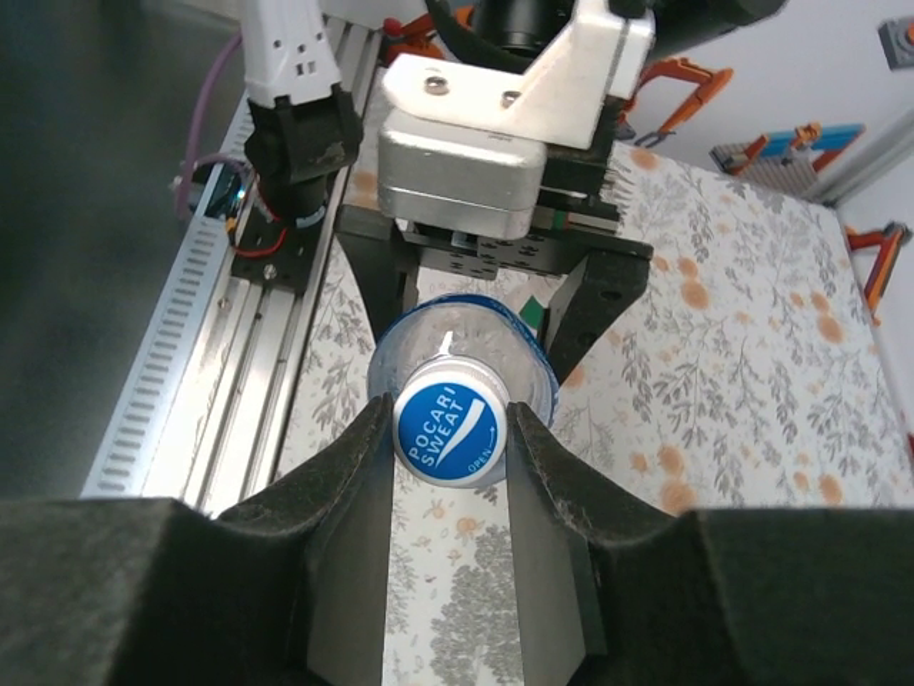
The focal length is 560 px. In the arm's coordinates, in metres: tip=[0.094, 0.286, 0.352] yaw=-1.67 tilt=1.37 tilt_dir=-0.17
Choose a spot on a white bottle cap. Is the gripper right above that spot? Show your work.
White bottle cap: pixel (449, 425)
Where the gripper would land: (453, 413)
Offset right in the image: about -0.004 m
Offset up in the image: about -0.008 m
Image right, in the arm's axes = (cos(yaw), sin(yaw)) = (cos(-1.67), sin(-1.67)) = (-0.099, -0.995)
Image up, in the arm's axes = (-sin(yaw), cos(yaw)) = (0.995, -0.099)
Move = offset right * image right + offset up * image up = -0.004 * (-0.099, -0.995) + (-0.008) * (0.995, -0.099) = (-0.008, 0.005) m
New position = tip + move = (0.094, 0.286) + (-0.008, 0.005) = (0.086, 0.291) m
Length of the move = sqrt((-0.008)^2 + 0.005^2) = 0.009 m
Lined up (within 0.02 m)? 0.009 < 0.02, so yes
